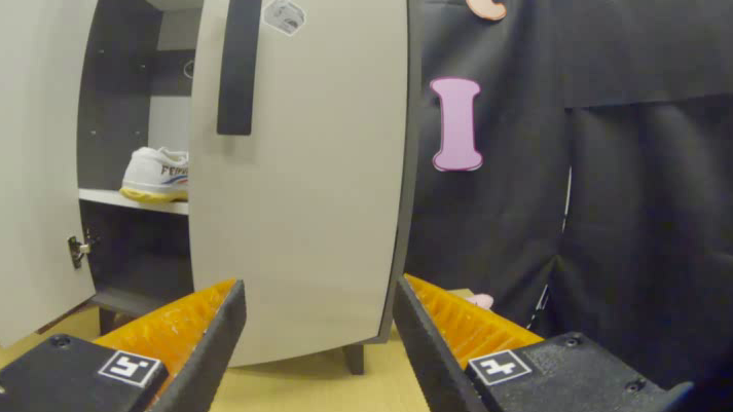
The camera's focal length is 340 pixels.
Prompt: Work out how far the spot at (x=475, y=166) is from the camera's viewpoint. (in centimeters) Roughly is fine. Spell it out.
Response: Ninety-six centimetres

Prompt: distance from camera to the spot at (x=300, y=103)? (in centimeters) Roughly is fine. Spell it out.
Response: Thirty-four centimetres

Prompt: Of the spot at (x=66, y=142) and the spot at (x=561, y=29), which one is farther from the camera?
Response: The spot at (x=561, y=29)

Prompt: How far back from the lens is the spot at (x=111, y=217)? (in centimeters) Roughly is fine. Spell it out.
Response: Forty-seven centimetres

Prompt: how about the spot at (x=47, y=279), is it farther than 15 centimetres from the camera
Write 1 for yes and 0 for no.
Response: 1

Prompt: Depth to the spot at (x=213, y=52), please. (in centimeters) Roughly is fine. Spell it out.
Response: Twenty-eight centimetres

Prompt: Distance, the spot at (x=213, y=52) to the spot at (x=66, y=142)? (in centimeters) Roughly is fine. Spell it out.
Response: Twenty-nine centimetres

